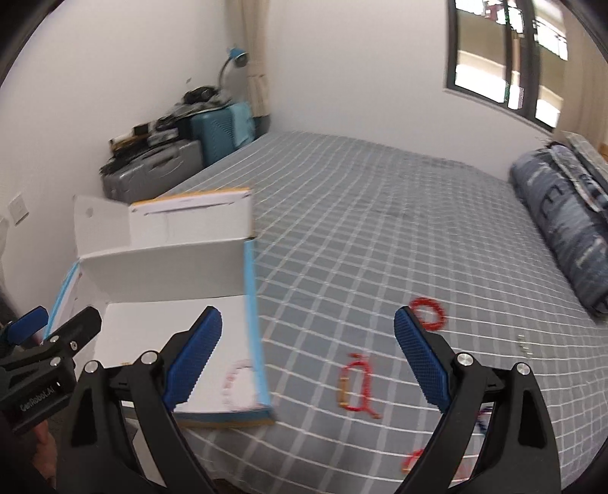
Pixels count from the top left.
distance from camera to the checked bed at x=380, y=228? 23.5 inches
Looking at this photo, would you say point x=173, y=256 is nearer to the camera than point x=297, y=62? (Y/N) Y
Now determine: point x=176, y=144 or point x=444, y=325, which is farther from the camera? point x=176, y=144
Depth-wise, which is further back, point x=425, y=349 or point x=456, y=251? point x=456, y=251
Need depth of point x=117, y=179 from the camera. 23.4 inches
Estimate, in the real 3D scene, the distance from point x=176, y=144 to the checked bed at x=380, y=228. 35.4 inches
